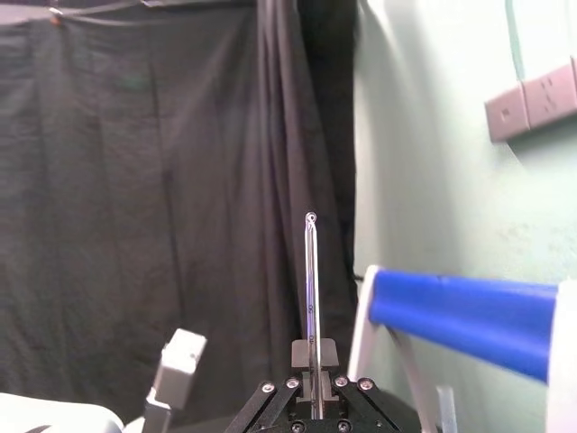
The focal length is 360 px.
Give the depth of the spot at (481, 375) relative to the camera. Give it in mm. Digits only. 820
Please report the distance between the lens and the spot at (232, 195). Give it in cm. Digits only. 118.8
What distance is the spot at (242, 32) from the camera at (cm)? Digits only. 122.3
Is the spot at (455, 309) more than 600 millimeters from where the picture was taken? Nope.
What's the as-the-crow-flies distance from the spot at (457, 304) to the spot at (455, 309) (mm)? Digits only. 6
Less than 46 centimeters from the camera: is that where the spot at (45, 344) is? Nope.
